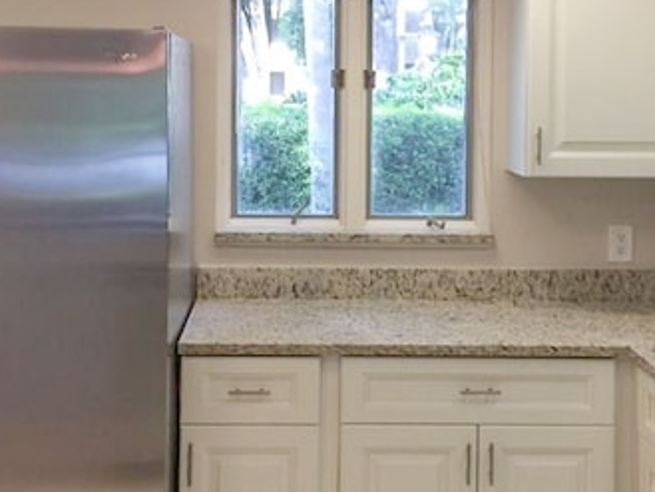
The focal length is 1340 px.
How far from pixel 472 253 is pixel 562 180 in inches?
14.0

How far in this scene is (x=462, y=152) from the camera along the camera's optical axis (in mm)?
4148

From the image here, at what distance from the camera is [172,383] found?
3371 millimetres

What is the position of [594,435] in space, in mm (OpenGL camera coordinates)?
(686, -486, -3394)

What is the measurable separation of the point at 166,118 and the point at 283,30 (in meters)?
0.98

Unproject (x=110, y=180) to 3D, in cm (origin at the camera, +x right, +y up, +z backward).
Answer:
(-51, 15, -320)

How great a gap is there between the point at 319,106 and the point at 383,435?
1162 millimetres

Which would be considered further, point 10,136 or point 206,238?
point 206,238

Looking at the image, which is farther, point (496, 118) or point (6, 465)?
point (496, 118)

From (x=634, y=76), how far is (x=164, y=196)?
138 cm

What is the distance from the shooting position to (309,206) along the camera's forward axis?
4156mm

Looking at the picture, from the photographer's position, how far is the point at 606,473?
3.39 meters

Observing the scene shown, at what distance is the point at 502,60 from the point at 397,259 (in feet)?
2.24

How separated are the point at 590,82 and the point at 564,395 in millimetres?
904

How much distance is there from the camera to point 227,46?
406 centimetres

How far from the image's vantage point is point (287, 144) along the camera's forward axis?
4138 mm

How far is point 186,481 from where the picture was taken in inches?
135

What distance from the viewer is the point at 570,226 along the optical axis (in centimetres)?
409

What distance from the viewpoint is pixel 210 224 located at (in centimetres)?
408

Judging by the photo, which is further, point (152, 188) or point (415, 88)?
point (415, 88)

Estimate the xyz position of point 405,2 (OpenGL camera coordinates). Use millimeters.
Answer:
(237, 737, -4103)
